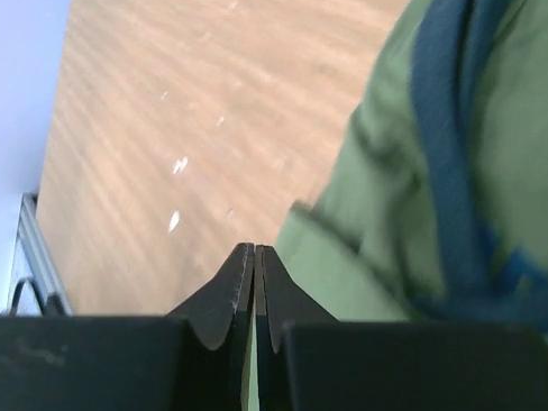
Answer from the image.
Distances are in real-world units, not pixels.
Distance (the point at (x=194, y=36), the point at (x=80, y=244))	29.1 centimeters
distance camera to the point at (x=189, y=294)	31.2 centimeters
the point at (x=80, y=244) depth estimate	48.4 centimeters
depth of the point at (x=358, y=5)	19.9 centimeters
